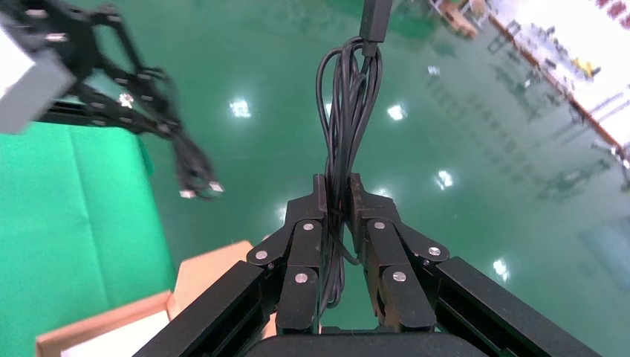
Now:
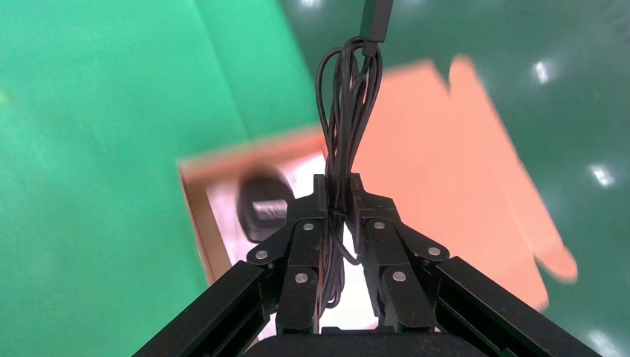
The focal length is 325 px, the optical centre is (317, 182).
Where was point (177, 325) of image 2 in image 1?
on the gripper
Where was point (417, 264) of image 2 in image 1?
on the gripper
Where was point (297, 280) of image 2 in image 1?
on the gripper
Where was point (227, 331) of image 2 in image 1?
on the gripper
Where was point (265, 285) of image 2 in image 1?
on the gripper
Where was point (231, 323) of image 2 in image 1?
on the gripper
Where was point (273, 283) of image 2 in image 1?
on the gripper
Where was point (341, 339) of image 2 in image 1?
on the gripper
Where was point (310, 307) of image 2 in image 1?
on the gripper
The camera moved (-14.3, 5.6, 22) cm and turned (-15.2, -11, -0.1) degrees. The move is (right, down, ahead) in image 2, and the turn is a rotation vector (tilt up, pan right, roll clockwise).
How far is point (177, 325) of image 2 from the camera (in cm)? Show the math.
Same point in image 1: it moves with the camera, so can't triangulate
Estimated depth ≈ 7.5 cm
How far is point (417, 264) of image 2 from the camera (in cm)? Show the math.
Same point in image 1: it moves with the camera, so can't triangulate
Estimated depth ≈ 10.1 cm
